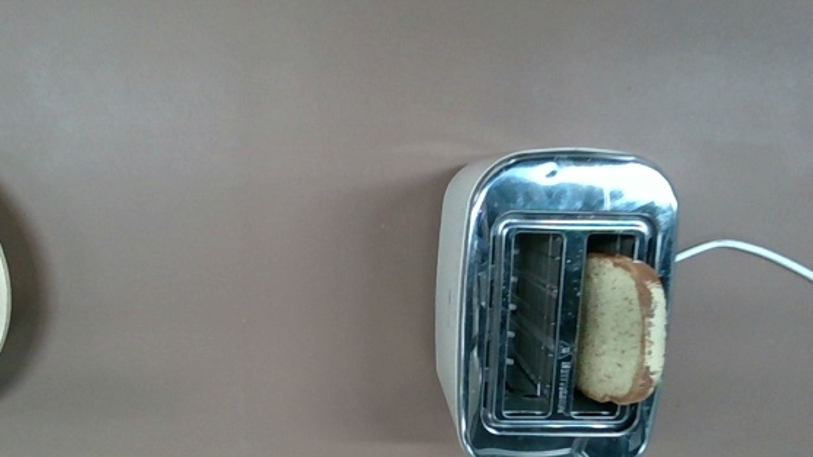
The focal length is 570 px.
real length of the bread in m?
roughly 0.100 metres
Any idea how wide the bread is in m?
roughly 0.058 metres
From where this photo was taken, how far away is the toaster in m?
roughly 0.395 metres
